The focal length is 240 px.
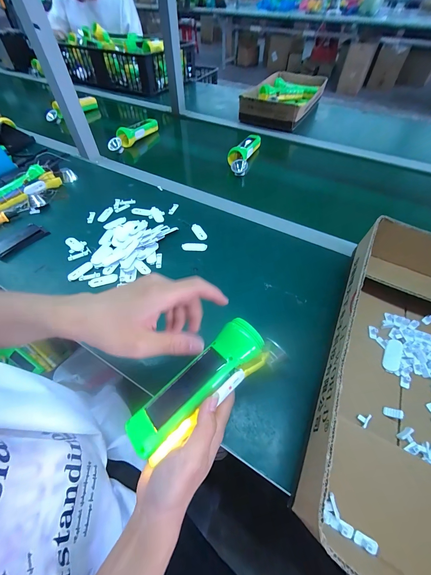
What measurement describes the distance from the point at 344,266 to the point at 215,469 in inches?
33.10

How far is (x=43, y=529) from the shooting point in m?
0.21

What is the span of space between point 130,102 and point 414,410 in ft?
4.88

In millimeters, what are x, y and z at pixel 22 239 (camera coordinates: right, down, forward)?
(-407, -101, 498)

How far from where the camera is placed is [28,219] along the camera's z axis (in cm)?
54.6

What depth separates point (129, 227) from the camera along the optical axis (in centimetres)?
49.8

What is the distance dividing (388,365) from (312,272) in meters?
0.18

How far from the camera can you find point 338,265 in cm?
44.1

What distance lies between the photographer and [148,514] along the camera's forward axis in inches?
8.19

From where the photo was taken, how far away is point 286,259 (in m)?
0.46

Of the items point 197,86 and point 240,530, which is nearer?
point 240,530

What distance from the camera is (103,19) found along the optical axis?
1.65 meters

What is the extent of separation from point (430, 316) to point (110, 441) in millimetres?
529

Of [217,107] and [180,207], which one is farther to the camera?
[217,107]

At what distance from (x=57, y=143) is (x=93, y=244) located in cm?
55.2

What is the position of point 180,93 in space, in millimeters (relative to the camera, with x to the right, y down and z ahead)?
(-167, -920, 1120)

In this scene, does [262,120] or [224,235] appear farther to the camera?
[262,120]

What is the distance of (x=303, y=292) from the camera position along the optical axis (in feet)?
1.35

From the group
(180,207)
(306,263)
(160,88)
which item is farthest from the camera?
(160,88)

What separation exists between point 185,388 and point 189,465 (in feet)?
0.21

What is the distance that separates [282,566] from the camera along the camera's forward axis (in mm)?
680

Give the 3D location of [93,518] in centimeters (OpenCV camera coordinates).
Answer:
(-13.6, 25.9, 26.5)

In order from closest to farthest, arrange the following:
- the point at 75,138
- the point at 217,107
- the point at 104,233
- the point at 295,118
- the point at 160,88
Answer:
1. the point at 104,233
2. the point at 75,138
3. the point at 295,118
4. the point at 217,107
5. the point at 160,88
